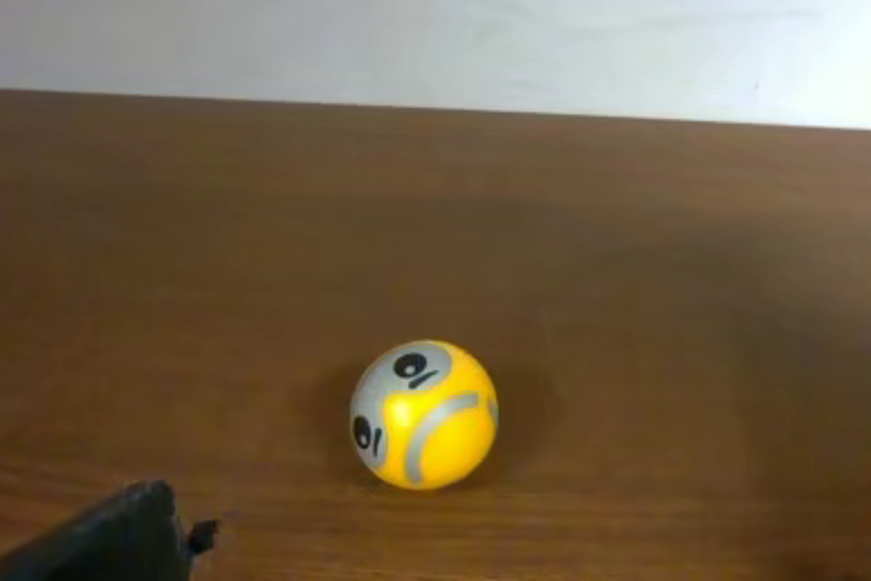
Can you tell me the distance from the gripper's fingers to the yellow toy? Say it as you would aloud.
Eighteen centimetres.

